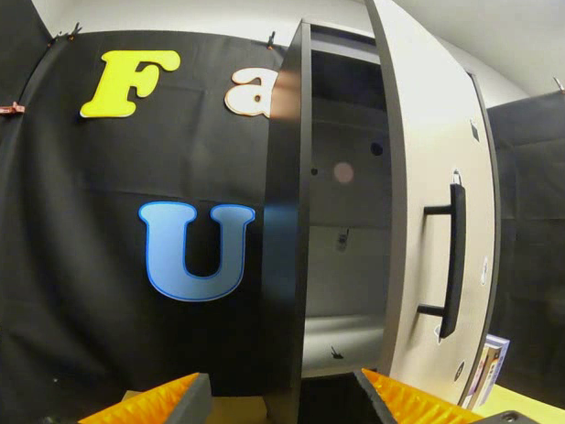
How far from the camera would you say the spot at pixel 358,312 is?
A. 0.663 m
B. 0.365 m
A.
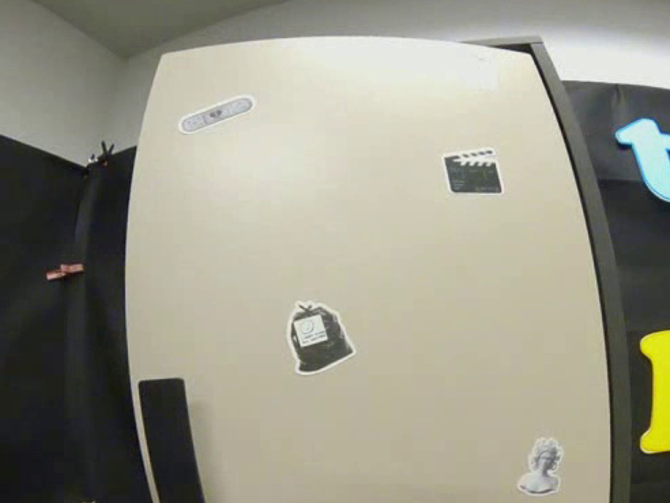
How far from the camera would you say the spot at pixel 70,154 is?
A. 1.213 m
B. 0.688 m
A.
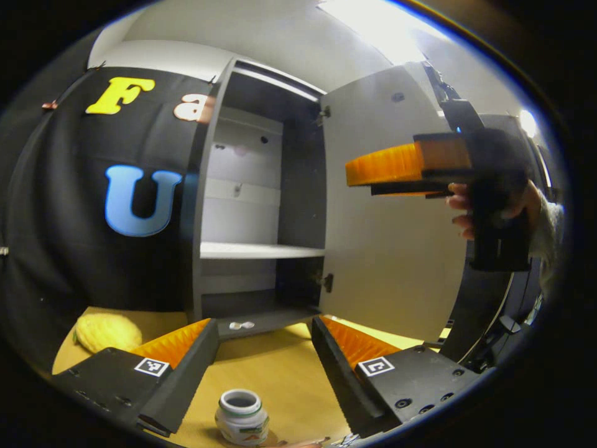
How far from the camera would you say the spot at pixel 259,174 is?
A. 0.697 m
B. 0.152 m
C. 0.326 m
A.
